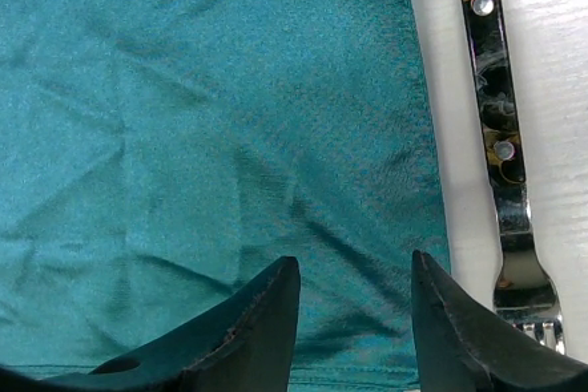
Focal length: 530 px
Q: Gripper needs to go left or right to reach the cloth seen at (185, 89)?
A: left
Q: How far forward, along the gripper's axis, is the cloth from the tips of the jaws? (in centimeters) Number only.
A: 8.1
